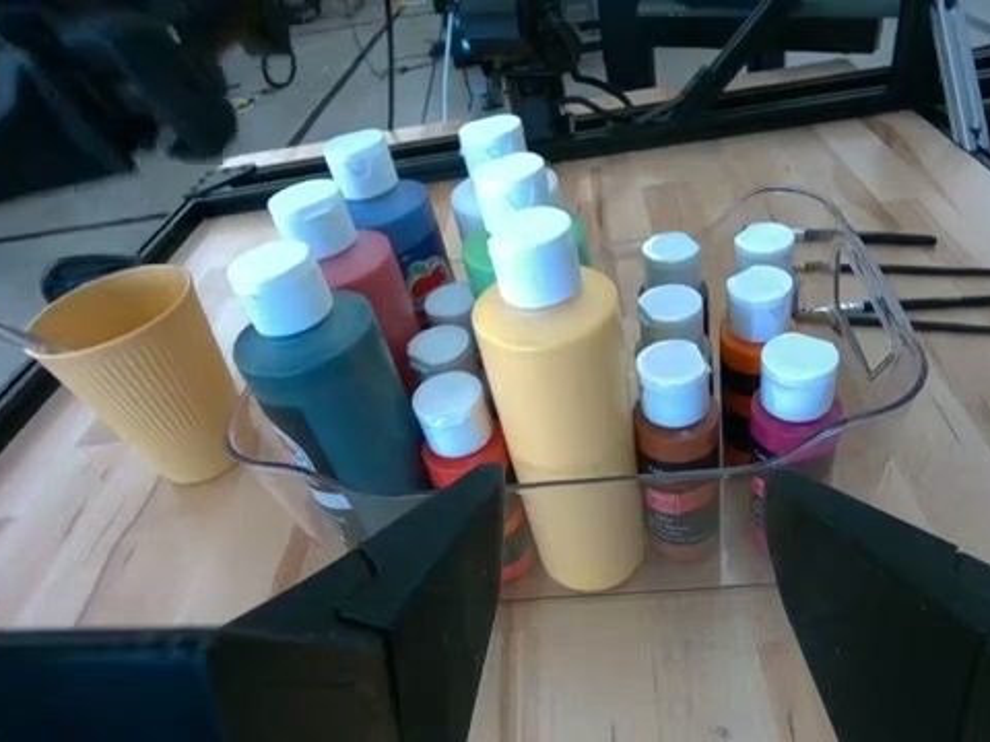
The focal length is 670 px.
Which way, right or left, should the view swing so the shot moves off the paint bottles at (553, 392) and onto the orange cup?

Left

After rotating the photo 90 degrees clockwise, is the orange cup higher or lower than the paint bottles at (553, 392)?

Higher

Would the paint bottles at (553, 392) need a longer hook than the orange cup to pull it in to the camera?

No

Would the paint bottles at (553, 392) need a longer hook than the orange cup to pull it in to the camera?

No

